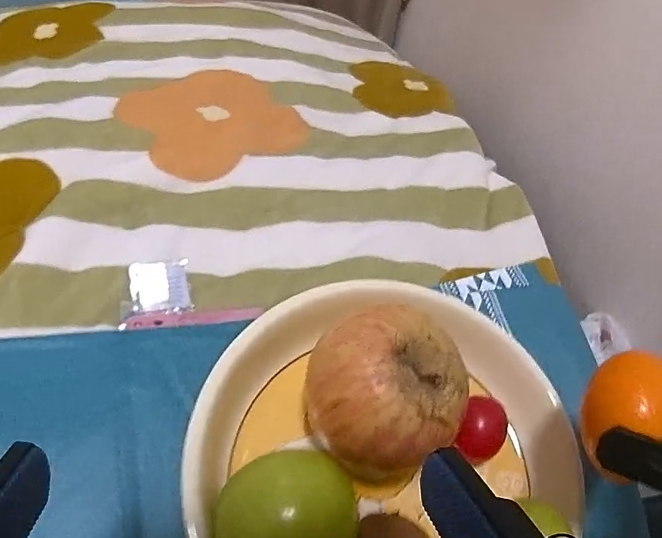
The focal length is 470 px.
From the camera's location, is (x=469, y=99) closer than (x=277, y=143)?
No

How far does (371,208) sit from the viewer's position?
2.020ft

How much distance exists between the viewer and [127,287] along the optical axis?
0.44 m

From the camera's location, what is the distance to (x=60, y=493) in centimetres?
15.9

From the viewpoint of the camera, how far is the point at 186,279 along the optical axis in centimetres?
47.7

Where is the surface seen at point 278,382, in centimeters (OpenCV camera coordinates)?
(-2.5, 5.4, 21.7)

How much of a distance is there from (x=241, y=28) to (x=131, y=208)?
1.796 feet

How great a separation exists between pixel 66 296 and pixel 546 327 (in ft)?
1.40

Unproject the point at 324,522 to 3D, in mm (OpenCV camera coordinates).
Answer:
(1, 83, 138)

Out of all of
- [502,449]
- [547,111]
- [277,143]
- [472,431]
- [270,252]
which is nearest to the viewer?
[472,431]

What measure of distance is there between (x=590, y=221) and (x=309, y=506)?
2.729ft

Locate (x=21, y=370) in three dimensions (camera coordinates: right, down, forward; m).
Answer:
(-0.152, 0.049, 0.189)

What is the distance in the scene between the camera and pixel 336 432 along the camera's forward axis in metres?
0.17

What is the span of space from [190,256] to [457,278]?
32.4 centimetres

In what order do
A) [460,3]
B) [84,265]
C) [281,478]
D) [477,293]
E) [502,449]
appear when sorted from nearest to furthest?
[281,478] → [502,449] → [477,293] → [84,265] → [460,3]

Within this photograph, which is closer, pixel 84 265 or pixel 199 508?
pixel 199 508

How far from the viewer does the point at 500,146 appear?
0.98 meters

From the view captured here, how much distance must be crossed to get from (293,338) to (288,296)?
0.28 meters

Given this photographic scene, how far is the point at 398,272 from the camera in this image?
1.795 ft

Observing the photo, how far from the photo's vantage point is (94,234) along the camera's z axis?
47.2cm

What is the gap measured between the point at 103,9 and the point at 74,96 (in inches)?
13.51

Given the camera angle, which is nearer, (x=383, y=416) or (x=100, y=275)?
(x=383, y=416)

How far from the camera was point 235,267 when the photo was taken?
0.51 meters
